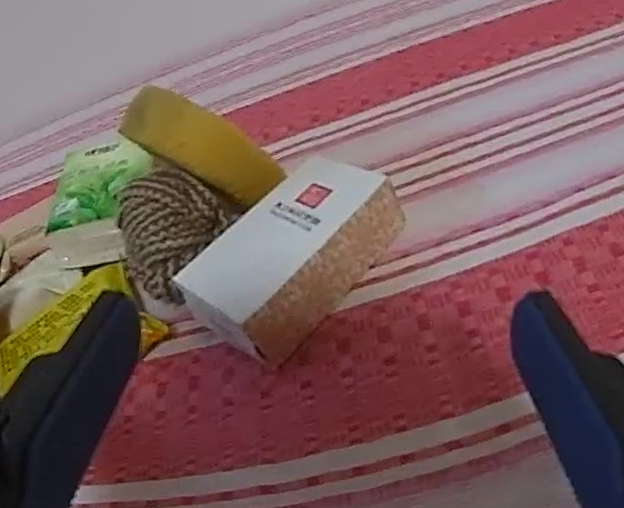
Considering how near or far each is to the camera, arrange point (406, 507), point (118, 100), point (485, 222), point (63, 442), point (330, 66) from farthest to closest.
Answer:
point (118, 100), point (330, 66), point (485, 222), point (406, 507), point (63, 442)

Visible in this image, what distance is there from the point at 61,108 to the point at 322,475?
1.307 ft

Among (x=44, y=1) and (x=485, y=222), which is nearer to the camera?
(x=485, y=222)

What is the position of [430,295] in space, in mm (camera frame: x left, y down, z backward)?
(-42, 15, -200)

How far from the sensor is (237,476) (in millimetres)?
179

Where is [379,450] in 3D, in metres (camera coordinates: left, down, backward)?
(-0.020, 0.061, -0.169)

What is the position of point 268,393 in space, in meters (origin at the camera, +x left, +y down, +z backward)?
(0.015, 0.049, -0.197)

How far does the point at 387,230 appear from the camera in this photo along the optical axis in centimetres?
21.5

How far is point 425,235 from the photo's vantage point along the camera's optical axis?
220 mm

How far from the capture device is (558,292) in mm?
180

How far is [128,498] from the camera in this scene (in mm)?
184

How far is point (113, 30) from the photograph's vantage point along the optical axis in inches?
15.85

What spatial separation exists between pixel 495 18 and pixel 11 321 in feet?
1.010

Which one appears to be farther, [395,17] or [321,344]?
[395,17]

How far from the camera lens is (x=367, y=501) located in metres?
0.159

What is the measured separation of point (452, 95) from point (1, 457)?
10.01 inches

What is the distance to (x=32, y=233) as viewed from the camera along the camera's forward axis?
0.291 m

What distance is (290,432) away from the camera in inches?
7.22

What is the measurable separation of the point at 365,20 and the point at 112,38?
7.90 inches

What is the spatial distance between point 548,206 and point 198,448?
154mm

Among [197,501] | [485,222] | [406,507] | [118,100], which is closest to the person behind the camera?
[406,507]

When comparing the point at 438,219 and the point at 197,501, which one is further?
the point at 438,219

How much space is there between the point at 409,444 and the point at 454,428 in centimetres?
1.4
